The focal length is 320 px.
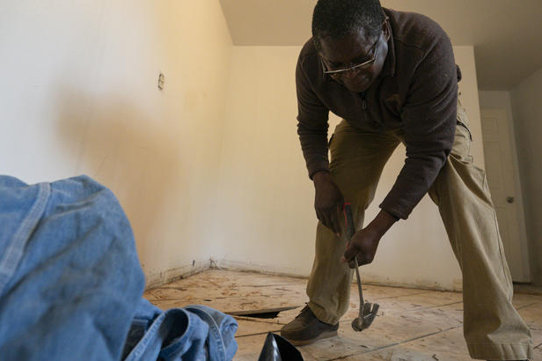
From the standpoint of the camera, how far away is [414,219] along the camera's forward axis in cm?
302

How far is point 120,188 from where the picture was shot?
1.50m

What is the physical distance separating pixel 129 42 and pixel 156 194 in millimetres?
839

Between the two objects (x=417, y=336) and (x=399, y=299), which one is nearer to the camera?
(x=417, y=336)

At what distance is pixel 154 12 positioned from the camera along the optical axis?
168 centimetres

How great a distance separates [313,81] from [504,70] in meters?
3.63

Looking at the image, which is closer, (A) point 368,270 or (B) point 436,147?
(B) point 436,147

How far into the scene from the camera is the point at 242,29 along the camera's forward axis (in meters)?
3.19

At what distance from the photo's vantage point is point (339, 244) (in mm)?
1265

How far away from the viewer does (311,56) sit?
1.19 metres

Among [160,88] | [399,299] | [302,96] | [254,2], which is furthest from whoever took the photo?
[254,2]

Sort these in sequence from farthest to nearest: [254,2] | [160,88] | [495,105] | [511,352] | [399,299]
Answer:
[495,105], [254,2], [399,299], [160,88], [511,352]

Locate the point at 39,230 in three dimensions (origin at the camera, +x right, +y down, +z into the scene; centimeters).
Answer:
(-26, 6, 37)

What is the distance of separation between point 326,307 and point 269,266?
1.82 metres

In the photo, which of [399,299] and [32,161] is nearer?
[32,161]

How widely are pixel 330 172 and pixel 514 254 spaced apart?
355cm

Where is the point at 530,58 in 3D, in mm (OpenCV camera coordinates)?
(2808, -1332, 3426)

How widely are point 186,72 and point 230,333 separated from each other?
1931 millimetres

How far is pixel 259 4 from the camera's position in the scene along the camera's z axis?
9.41ft

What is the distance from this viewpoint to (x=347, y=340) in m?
1.23

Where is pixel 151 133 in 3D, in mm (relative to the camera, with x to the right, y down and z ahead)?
(-663, -267, 1768)

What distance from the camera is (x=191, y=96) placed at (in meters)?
2.32

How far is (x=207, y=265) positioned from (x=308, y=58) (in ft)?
7.30
